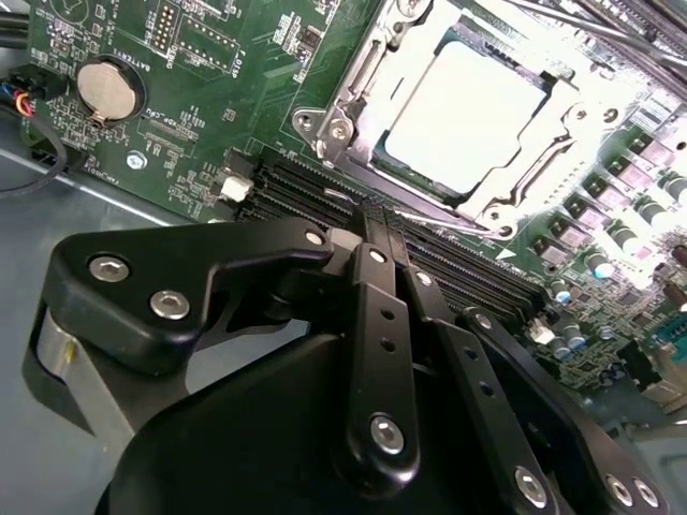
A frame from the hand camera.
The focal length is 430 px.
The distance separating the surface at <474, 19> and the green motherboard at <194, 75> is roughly 9.5 cm.
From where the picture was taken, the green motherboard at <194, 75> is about 14.9 cm away.
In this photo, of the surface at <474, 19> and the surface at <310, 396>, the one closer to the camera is the surface at <310, 396>.
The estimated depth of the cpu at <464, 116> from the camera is 14.5 cm.
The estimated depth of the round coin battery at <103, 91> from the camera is 14.8 cm.
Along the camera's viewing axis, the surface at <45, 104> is 15.8 cm out.
